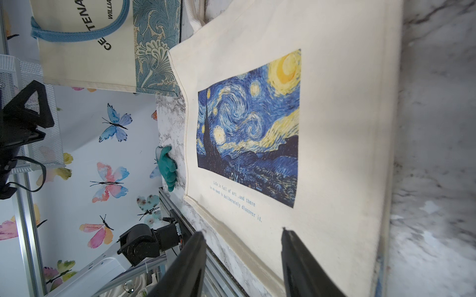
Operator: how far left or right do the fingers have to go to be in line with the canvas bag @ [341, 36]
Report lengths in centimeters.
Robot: right 7.5 centimetres
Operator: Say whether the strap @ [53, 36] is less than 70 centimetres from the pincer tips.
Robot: yes
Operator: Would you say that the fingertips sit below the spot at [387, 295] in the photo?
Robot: no
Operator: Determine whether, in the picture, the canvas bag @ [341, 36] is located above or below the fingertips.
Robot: above
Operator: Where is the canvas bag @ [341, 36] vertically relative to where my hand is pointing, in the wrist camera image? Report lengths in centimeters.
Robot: up 10.2 centimetres
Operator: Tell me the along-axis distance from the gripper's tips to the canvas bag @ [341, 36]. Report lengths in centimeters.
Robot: 8.5 centimetres
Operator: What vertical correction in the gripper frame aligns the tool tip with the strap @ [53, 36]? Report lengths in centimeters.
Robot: up 11.8 centimetres
